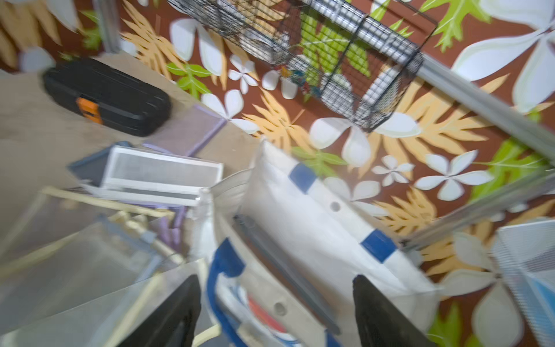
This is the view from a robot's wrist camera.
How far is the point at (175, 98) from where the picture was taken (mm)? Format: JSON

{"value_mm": 633}

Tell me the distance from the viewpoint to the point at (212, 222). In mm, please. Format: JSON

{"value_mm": 217}

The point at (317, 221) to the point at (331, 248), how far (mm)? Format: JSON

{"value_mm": 52}

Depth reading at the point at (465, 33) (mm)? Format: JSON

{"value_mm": 345}

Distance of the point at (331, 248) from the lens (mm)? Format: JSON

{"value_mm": 328}

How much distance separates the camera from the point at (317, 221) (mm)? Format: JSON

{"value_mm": 320}

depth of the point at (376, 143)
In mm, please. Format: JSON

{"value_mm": 524}

